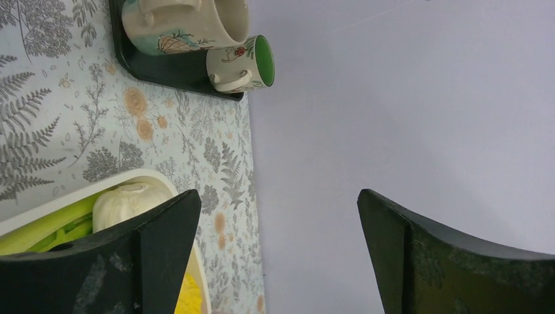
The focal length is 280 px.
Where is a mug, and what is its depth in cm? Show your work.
Location: (170, 26)
Edge pixels: (124, 27), (248, 27)
Size in the image = 248 - 124 = 124 px
Actual size ≈ 15.4 cm
Depth = focal length · actual size / size in the image = 280 · 15.4 / 124 = 34.8 cm
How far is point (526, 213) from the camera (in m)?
0.546
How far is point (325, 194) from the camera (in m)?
0.690
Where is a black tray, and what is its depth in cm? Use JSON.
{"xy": [176, 71], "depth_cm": 47.5}
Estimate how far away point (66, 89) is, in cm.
31.0
